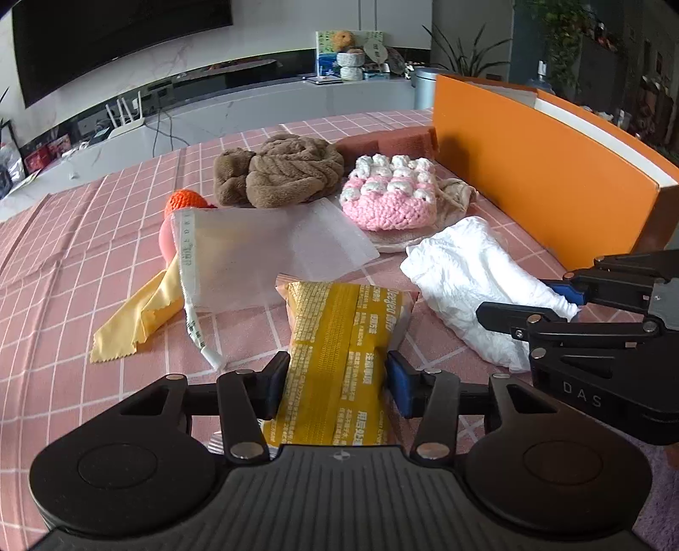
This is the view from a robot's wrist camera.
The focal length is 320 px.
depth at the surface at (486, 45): 157.2cm
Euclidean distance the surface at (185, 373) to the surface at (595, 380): 21.4cm
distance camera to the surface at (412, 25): 138.2cm
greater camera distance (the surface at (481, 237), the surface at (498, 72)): the surface at (498, 72)
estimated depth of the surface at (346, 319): 14.0cm
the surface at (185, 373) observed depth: 17.7cm
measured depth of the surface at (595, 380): 8.6cm
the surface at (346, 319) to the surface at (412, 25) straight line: 203.8cm
